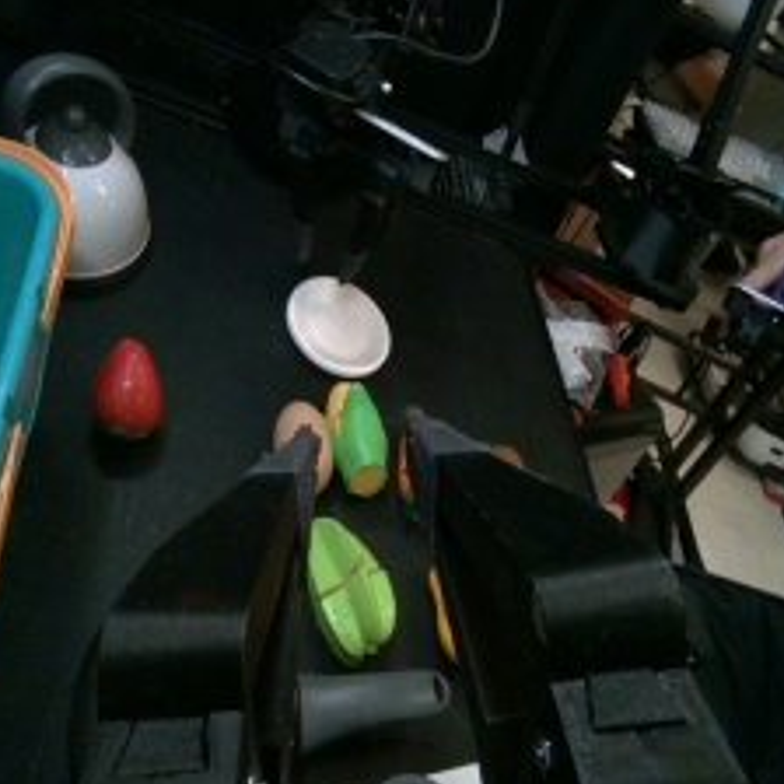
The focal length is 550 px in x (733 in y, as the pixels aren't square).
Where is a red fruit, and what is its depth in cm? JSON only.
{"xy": [131, 386], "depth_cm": 35.8}
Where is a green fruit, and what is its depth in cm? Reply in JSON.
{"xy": [341, 579], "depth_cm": 33.6}
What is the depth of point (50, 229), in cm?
28.8
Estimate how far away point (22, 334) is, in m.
0.241
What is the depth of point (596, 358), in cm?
89.5
